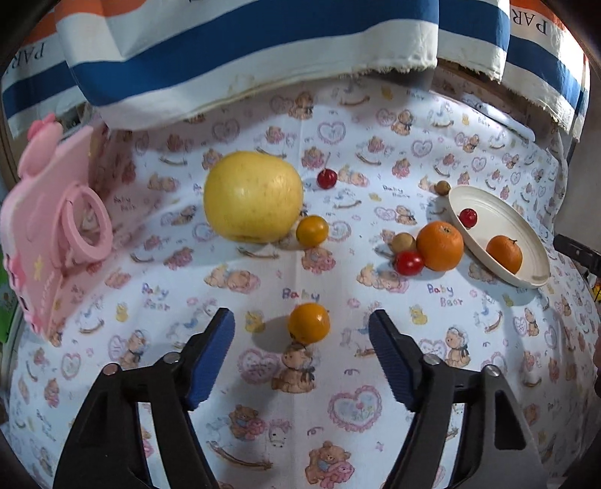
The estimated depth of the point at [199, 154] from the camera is 10.2 inches.
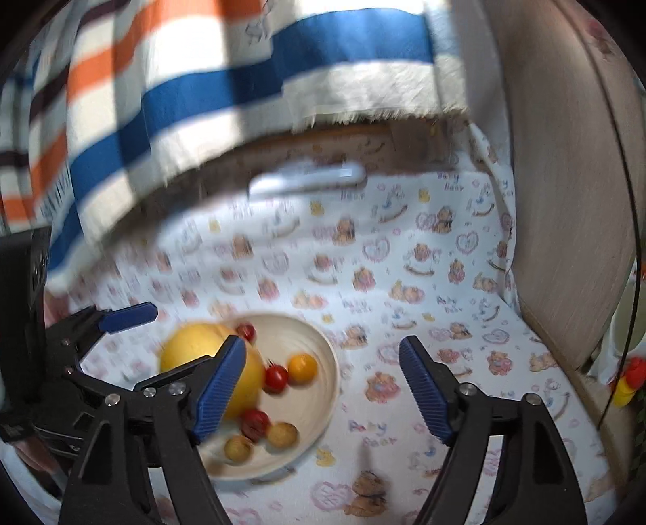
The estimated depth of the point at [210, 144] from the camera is 8.9 inches.
